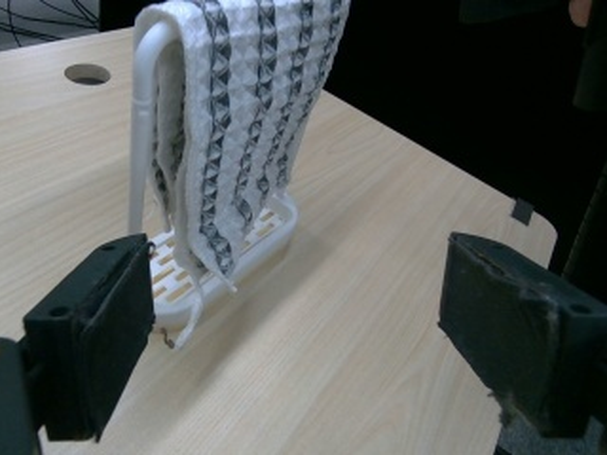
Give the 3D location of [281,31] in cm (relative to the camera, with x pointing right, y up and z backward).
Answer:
(-1.0, 9.1, -18.9)

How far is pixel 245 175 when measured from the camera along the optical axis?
233 mm

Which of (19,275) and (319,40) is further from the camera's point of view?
(19,275)

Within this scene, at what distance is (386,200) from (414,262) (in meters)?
0.084

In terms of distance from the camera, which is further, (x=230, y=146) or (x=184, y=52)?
(x=230, y=146)

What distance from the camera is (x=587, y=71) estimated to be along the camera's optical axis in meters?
0.252

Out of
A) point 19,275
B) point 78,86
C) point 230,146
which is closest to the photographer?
point 230,146

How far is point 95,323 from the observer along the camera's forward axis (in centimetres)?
6.2

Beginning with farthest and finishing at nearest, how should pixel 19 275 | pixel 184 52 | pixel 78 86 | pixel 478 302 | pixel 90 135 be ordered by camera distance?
pixel 78 86
pixel 90 135
pixel 19 275
pixel 184 52
pixel 478 302

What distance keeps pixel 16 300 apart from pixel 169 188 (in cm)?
14.0

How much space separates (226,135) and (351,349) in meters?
0.187

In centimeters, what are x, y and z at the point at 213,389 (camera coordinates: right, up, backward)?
(-5.6, -10.0, -24.9)

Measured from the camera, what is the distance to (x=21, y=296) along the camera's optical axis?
0.249 metres

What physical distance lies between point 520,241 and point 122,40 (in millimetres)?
543

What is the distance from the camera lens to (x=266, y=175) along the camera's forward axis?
0.271 meters

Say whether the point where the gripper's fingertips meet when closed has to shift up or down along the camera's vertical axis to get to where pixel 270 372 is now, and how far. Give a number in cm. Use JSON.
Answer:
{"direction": "down", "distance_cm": 8.8}

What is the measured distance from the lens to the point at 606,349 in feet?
0.223

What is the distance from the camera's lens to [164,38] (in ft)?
0.466

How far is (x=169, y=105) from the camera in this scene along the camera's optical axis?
0.174m

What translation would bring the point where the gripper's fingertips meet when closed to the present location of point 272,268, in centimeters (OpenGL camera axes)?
(-2.5, -2.5, -21.8)

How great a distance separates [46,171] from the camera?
328 millimetres

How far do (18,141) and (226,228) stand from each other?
0.820 feet

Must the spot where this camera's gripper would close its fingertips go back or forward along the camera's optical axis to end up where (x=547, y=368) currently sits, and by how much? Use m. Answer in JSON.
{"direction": "back", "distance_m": 0.044}

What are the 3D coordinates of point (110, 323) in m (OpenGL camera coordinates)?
(-0.034, -0.017, -0.069)

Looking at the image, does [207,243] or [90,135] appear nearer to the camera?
[207,243]

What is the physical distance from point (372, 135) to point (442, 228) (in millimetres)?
162

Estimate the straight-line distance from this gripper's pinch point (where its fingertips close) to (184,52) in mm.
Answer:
87
